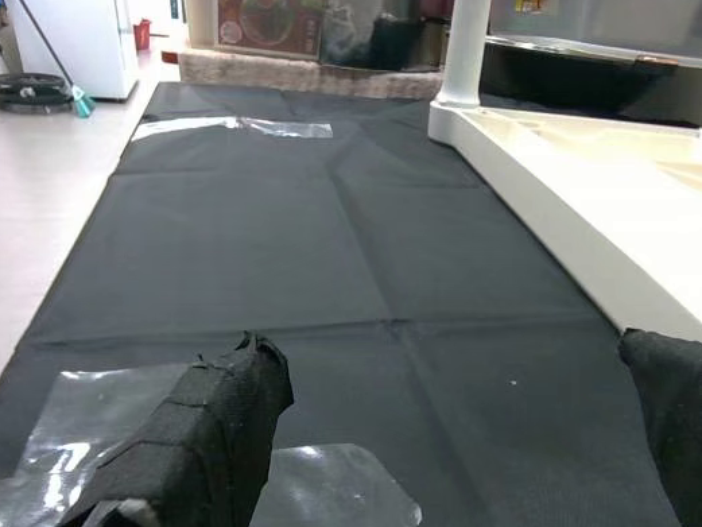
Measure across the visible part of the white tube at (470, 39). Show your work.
Real size ≈ 3.6 cm
Edges: (450, 37), (484, 42)
Size in pixels = sqrt((484 - 450)^2 + (42 - 37)^2) = 34 px
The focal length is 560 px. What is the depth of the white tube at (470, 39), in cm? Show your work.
Distance = focal length * real size / size in pixels = 560 * 3.6 / 34 = 59.3 cm
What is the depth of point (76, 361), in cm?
20.4
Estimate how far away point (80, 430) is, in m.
0.17
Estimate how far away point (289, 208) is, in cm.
35.9
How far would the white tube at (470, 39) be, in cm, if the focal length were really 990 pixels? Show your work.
Distance = focal length * real size / size in pixels = 990 * 3.6 / 34 = 104.8 cm
